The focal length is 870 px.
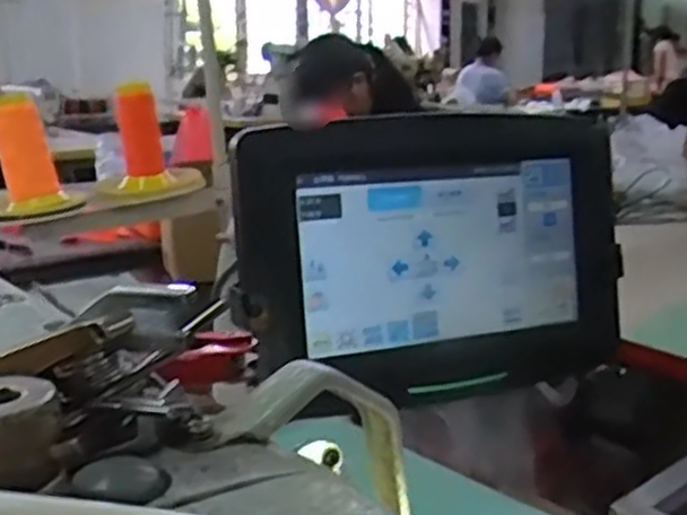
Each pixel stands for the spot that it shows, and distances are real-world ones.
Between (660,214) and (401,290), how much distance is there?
1.61 meters

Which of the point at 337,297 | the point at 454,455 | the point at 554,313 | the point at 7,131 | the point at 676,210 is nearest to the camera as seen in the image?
the point at 337,297

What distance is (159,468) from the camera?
0.490ft

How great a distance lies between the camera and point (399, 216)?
41.8 centimetres

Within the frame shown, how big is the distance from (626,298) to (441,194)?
1918mm

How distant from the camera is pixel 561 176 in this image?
442 millimetres

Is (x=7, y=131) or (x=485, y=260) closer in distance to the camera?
(x=485, y=260)

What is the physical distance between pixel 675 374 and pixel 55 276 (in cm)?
103.4

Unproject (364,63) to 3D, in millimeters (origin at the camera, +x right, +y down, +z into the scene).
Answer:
(48, -448, 1995)

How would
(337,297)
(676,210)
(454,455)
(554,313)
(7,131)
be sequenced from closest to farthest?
(337,297) < (554,313) < (7,131) < (454,455) < (676,210)

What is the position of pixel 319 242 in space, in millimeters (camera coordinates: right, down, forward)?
(-11, -7, 399)

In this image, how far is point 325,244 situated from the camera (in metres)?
0.40

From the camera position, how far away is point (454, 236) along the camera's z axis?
0.43m

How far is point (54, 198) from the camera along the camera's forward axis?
864 mm

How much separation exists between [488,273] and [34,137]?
578 millimetres

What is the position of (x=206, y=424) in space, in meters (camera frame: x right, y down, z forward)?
(-0.026, 0.031, 0.163)

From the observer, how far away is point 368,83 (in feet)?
6.65

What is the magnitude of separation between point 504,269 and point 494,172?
0.05 m

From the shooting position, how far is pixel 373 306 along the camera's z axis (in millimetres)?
410

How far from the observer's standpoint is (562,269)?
442 mm

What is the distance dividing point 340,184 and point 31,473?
0.28m

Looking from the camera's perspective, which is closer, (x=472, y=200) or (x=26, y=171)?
(x=472, y=200)

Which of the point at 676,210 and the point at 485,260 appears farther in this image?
the point at 676,210
